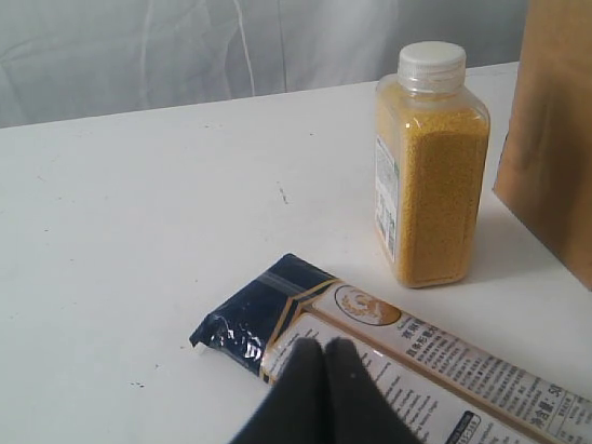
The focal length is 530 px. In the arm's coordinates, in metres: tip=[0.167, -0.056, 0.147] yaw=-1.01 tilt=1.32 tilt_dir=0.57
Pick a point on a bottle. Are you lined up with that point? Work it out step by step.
Bottle: at (432, 174)
Going straight down, the gripper lands: below the image
Error right in the image ≈ 0.067 m
Error up in the image ≈ 0.204 m
Image right, in the arm's axes = (cos(yaw), sin(yaw)) = (cos(-1.01), sin(-1.01)) = (0.532, -0.847)
Image up, in the arm's axes = (-sin(yaw), cos(yaw)) = (0.847, 0.532)
Move = error right × image right + error up × image up = 0.067 × (0.532, -0.847) + 0.204 × (0.847, 0.532) = (0.208, 0.052) m
Goal = tip + move = (0.167, -0.056) + (0.208, 0.052) = (0.375, -0.004) m
Length of the move = √(0.208² + 0.052²) = 0.214 m
Lined up (within 0.02 m)? 0.214 ≥ 0.02, so no
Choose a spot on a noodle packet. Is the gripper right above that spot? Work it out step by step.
Noodle packet: at (459, 378)
Going straight down, the gripper lands: below the image
Error right in the image ≈ 0.070 m
Error up in the image ≈ 0.102 m
Image right, in the arm's axes = (cos(yaw), sin(yaw)) = (cos(-1.01), sin(-1.01)) = (0.532, -0.847)
Image up, in the arm's axes = (-sin(yaw), cos(yaw)) = (0.847, 0.532)
Move = error right × image right + error up × image up = 0.070 × (0.532, -0.847) + 0.102 × (0.847, 0.532) = (0.124, -0.005) m
Goal = tip + move = (0.167, -0.056) + (0.124, -0.005) = (0.291, -0.061) m
Length of the move = √(0.124² + (-0.005)²) = 0.124 m
Lined up (within 0.02 m)? 0.124 ≥ 0.02, so no
